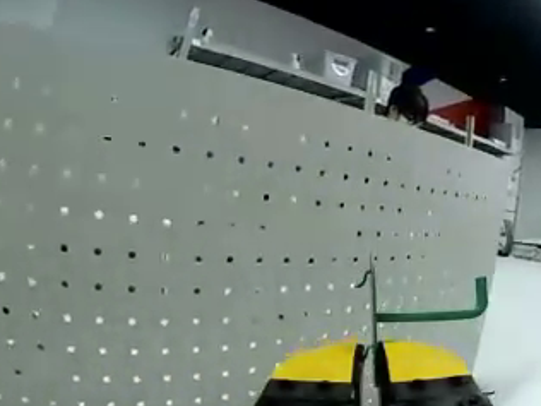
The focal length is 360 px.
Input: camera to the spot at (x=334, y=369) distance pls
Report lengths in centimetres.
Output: 9.0 centimetres
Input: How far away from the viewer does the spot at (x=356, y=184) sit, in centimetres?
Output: 33.1 centimetres
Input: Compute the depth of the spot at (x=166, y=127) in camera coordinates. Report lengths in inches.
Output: 9.8 inches
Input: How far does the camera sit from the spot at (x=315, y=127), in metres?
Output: 0.304 metres
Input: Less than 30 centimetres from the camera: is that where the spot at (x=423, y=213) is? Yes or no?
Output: No
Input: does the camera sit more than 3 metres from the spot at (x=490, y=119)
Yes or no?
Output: Yes
